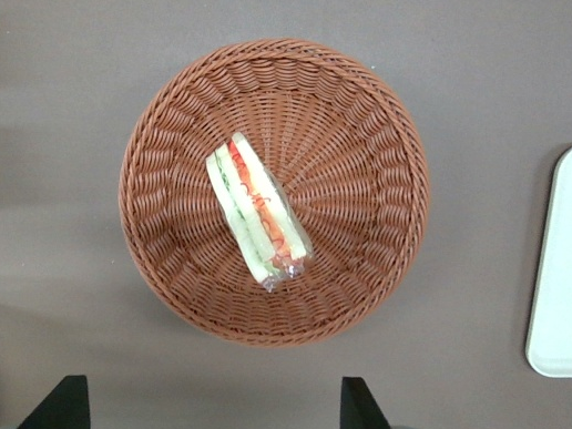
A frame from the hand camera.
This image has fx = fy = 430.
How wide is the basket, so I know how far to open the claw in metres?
~0.292 meters.
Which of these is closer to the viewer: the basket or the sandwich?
The sandwich.
